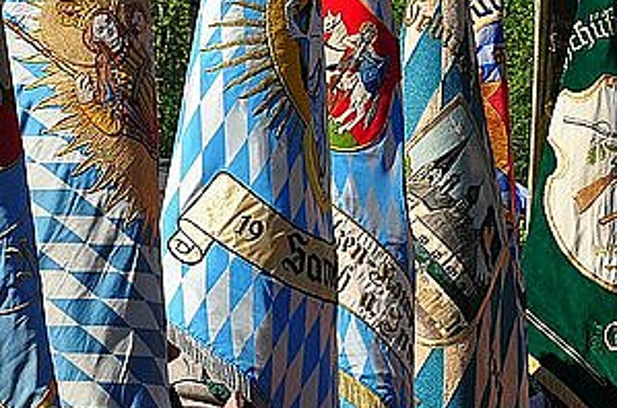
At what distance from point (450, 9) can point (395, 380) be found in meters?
1.30

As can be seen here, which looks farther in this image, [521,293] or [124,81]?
[521,293]

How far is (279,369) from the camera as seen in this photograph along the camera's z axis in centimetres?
494

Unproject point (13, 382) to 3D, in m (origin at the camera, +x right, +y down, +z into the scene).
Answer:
(-0.55, 0.33, 4.07)

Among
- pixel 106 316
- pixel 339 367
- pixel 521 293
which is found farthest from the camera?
pixel 521 293

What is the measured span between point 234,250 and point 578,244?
273 centimetres

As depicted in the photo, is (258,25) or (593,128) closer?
(258,25)

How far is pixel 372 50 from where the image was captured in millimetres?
5803

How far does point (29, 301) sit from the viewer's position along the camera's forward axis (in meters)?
4.10

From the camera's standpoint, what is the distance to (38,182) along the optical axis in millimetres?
4653

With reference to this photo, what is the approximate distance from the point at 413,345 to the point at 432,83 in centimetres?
88

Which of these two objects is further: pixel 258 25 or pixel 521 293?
pixel 521 293

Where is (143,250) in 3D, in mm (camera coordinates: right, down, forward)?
(-353, 99, 4650)

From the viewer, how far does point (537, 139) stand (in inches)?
315

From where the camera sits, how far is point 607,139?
7.46 metres

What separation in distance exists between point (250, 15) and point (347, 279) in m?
0.98

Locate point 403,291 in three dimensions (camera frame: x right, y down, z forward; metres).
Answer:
(0.25, 0.23, 5.77)

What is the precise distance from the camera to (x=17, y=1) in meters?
4.71

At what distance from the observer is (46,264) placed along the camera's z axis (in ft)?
15.2

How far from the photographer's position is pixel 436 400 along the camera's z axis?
6.22 meters

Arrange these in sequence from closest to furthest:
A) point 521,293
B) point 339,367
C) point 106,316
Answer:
point 106,316
point 339,367
point 521,293

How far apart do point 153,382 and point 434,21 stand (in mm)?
2130

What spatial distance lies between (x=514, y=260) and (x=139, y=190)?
2.22m
